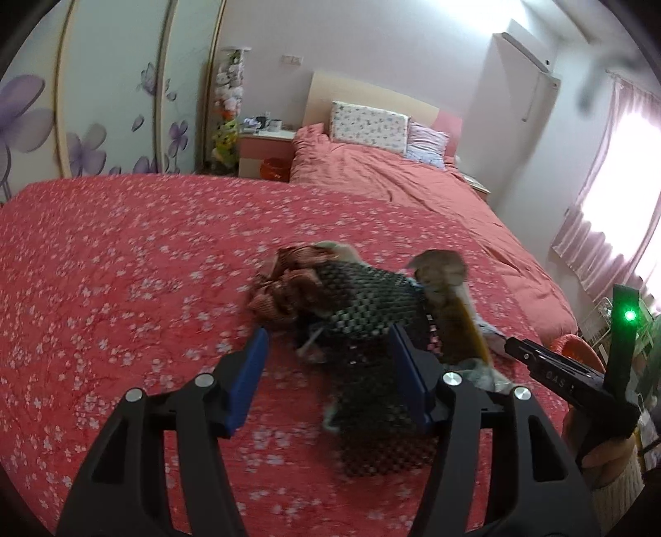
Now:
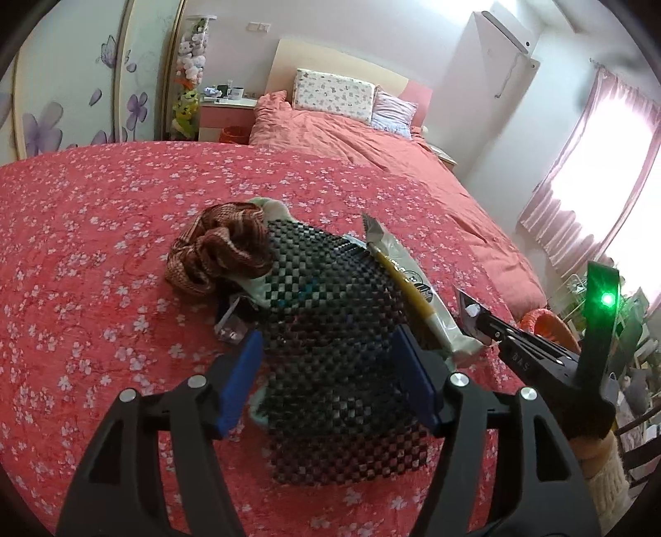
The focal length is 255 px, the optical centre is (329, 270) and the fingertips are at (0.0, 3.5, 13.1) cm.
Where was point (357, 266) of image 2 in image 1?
[414, 300]
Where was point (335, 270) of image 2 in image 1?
[397, 305]
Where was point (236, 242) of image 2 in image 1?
[321, 282]
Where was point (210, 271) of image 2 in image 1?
[296, 305]
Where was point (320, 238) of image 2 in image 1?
[384, 279]
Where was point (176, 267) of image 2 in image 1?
[265, 300]
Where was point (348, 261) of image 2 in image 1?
[407, 297]
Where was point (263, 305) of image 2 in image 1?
[338, 334]
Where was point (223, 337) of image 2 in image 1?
[303, 359]
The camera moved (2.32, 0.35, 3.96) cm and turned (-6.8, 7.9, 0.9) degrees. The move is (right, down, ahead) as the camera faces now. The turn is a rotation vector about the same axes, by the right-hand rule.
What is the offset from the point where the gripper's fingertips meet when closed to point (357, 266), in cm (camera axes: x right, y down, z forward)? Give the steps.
Same point in image 1: (414, 300)
Lens distortion: too large to triangulate
Estimated depth ≈ 15.2 cm
Right of the camera = (x - centre x) × depth / focal length = (357 - 329) × 15.2 / 255 = 1.7 cm
Down from the camera = (y - centre y) × depth / focal length = (266 - 270) × 15.2 / 255 = -0.2 cm
Offset = (right, down, depth) - fingertips = (1.7, -0.2, 15.2) - (0.0, 3.5, 13.1) = (1.7, -3.7, 2.1) cm
Would the fingertips close on that exact spot? no
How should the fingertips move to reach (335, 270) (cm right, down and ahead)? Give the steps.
Same point in image 1: (397, 305)
Lens distortion: too large to triangulate
Estimated depth ≈ 14.9 cm
Right of the camera = (x - centre x) × depth / focal length = (335 - 329) × 14.9 / 255 = 0.4 cm
Down from the camera = (y - centre y) × depth / focal length = (270 - 270) × 14.9 / 255 = 0.0 cm
Offset = (right, down, depth) - fingertips = (0.4, 0.0, 14.9) - (0.0, 3.5, 13.1) = (0.4, -3.5, 1.8) cm
Would the fingertips close on that exact spot? no
